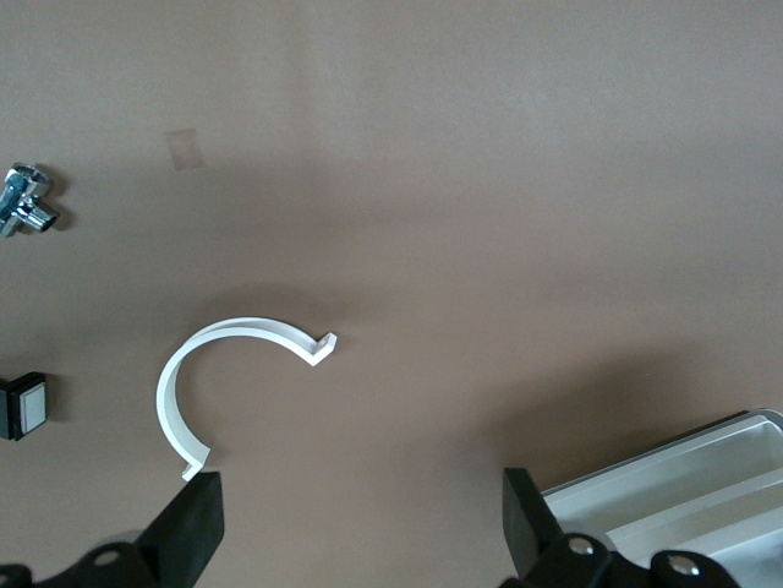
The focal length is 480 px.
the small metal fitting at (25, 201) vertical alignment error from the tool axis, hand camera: Up: 11.9 cm
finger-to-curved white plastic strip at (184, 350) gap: 29.1 cm
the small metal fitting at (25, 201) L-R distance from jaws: Left: 27.0 cm
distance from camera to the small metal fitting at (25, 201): 35.6 cm
